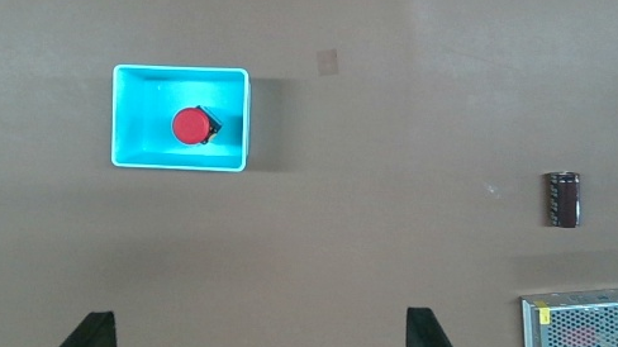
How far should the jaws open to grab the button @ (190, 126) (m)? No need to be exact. About 0.04 metres across.
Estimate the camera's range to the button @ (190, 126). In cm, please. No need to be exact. 50 centimetres from the camera.
